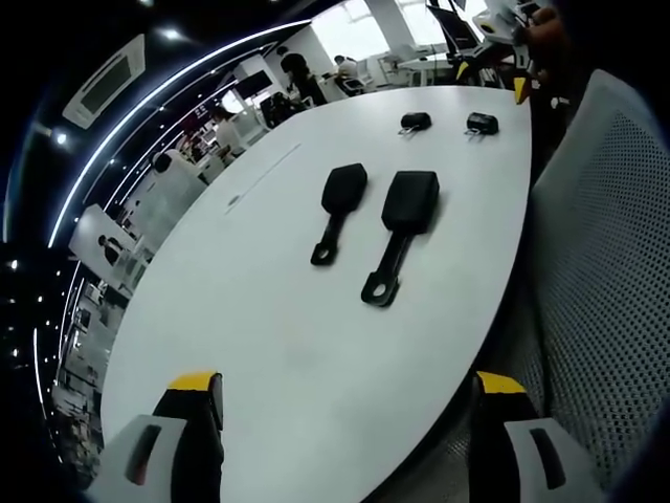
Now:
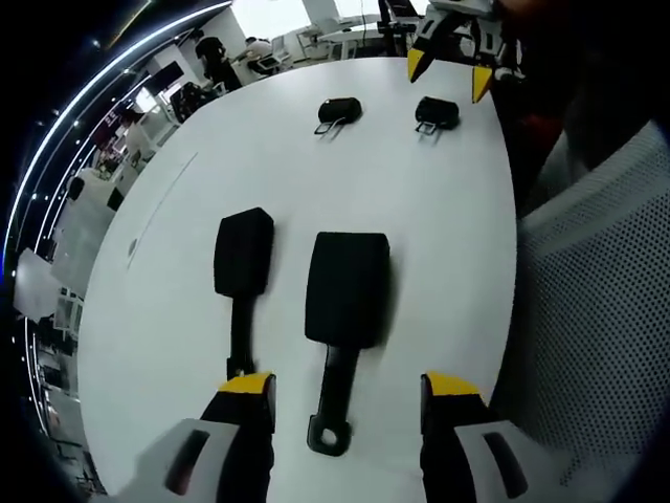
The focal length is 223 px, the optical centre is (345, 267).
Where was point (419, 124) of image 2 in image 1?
[468, 129]
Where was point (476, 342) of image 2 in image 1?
[493, 241]
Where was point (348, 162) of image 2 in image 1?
[419, 151]
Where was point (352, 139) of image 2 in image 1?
[424, 140]
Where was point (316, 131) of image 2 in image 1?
[399, 132]
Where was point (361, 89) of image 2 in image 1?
[433, 109]
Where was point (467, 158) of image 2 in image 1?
[498, 151]
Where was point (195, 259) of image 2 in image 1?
[302, 198]
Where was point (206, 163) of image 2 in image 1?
[312, 149]
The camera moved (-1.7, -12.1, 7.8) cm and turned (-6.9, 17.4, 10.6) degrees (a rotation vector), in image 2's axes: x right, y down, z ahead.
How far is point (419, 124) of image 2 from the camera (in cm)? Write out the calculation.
Same point in image 1: (468, 129)
Lens distortion: too large to triangulate
Depth ≈ 22.7 cm
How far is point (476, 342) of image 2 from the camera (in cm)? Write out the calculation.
Same point in image 1: (493, 241)
Lens distortion: too large to triangulate
Depth ≈ 12.9 cm
